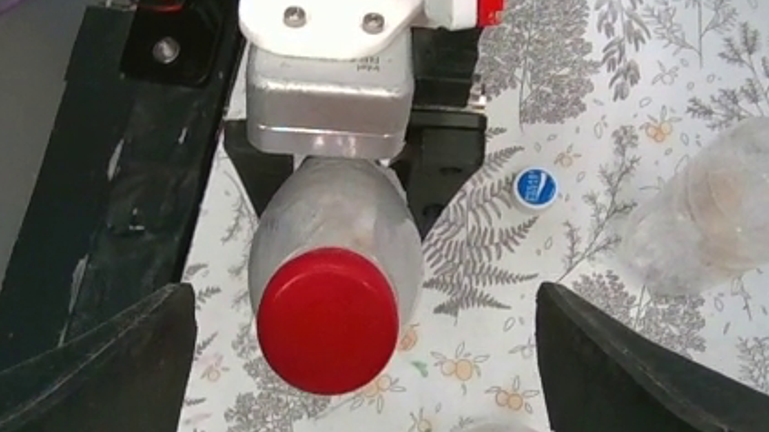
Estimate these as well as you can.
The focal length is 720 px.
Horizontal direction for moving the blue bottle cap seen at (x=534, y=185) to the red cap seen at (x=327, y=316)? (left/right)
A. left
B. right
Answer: A.
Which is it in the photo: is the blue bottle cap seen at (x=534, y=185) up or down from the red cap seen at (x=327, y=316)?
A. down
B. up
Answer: B.
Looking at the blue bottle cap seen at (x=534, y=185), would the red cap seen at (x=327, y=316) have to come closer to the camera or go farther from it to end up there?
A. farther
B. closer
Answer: A.
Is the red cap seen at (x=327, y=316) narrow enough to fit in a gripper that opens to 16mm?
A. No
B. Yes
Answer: A.
